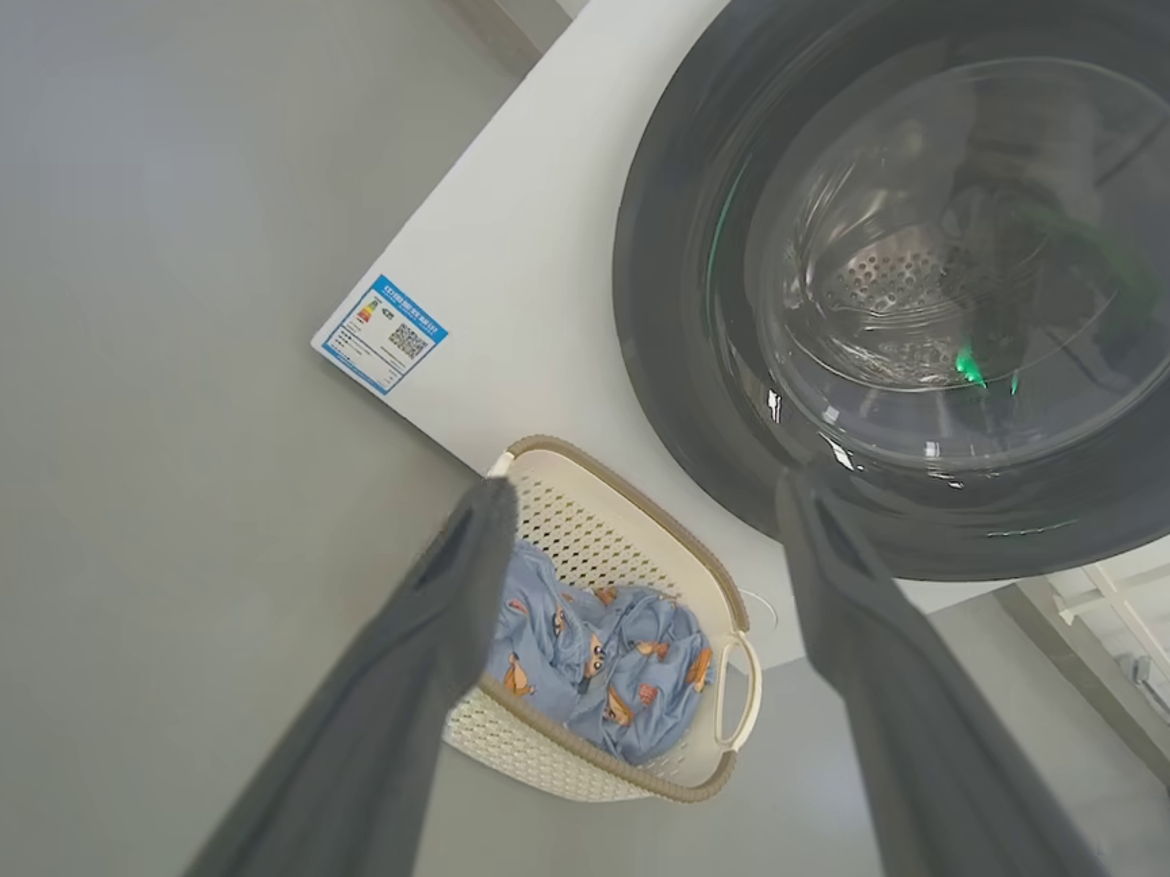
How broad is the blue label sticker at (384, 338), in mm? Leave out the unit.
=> 67
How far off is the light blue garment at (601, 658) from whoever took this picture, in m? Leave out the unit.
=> 0.555
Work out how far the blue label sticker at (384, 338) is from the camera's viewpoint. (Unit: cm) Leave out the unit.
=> 54.4
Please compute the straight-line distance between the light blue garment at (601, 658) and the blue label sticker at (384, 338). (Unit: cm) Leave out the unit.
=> 31.7
